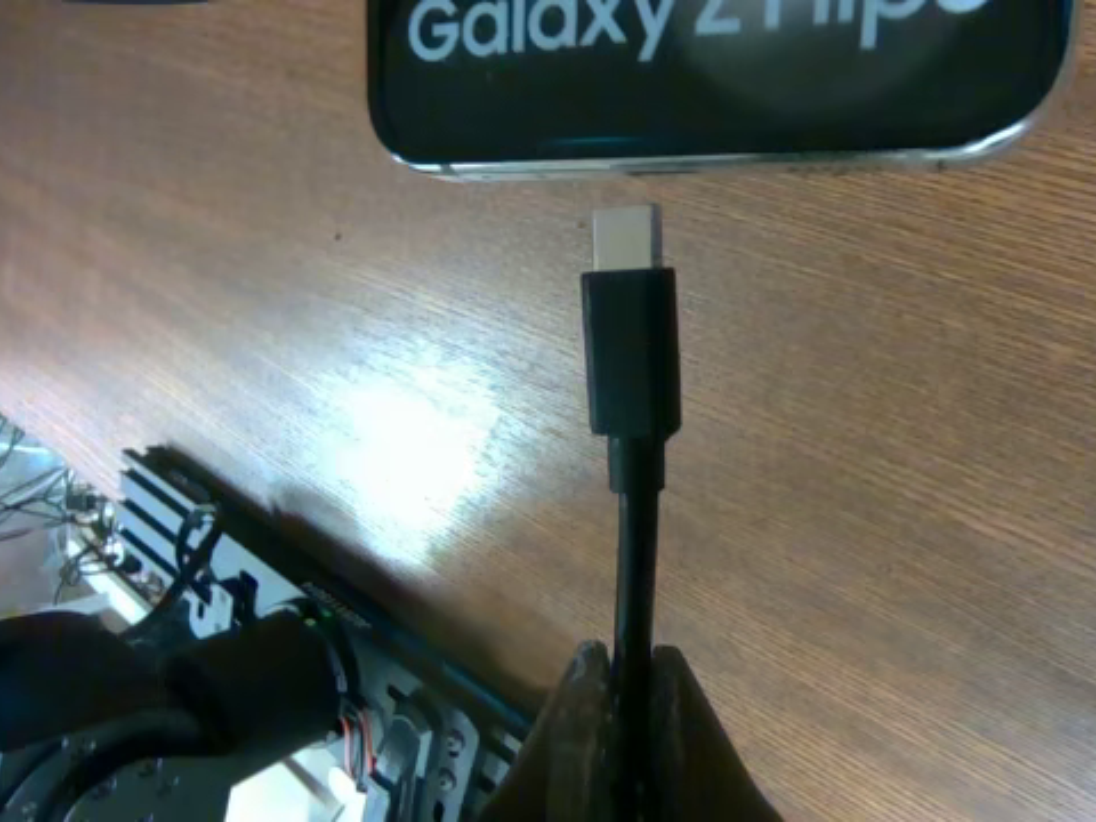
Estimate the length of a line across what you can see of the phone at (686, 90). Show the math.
Real size ≈ 6.8 cm
Edge pixels: (371, 90), (1053, 90)
Size in pixels = 1053 - 371 = 682 px
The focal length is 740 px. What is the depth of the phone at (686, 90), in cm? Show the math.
Distance from the camera = focal length * real size / size in pixels = 740 * 6.8 / 682 = 7.4 cm
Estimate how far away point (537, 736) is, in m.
0.069
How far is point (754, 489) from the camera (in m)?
0.262
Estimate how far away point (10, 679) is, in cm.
23.7
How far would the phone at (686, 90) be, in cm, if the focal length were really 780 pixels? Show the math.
Distance from the camera = focal length * real size / size in pixels = 780 * 6.8 / 682 = 7.8 cm
